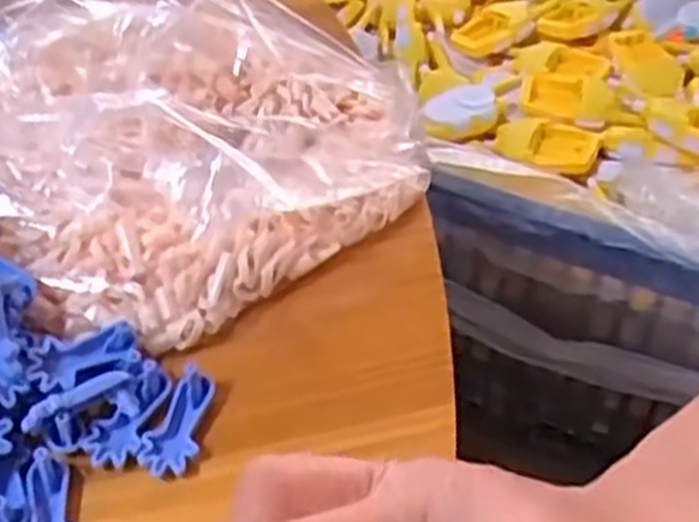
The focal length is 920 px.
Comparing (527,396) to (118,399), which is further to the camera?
(527,396)

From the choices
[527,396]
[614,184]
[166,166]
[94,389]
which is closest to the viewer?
[94,389]

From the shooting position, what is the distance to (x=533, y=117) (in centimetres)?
105.6

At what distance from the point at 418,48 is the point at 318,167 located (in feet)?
2.774

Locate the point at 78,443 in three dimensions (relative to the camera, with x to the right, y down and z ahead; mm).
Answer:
(-94, 64, 320)

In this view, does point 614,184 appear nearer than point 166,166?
No

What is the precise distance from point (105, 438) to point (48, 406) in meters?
0.024

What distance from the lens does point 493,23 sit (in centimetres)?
118.1

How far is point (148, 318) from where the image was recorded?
0.345 m

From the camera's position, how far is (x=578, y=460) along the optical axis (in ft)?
3.644

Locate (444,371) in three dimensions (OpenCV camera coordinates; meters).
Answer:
(0.035, 0.040, 0.340)

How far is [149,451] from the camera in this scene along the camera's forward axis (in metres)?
0.318

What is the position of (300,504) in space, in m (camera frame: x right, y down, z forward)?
(-0.010, 0.050, 0.192)

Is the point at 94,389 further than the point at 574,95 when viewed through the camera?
No

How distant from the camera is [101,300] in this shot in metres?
0.347

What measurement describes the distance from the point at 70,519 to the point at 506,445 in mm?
901

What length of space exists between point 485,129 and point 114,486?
0.813 m

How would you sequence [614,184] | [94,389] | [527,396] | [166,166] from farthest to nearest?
[527,396]
[614,184]
[166,166]
[94,389]

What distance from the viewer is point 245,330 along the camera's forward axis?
35.5 cm

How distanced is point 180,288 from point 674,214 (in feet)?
2.085

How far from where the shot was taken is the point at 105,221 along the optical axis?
0.361 meters

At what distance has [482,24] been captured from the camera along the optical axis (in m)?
1.186

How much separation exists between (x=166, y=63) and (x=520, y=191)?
1.670ft
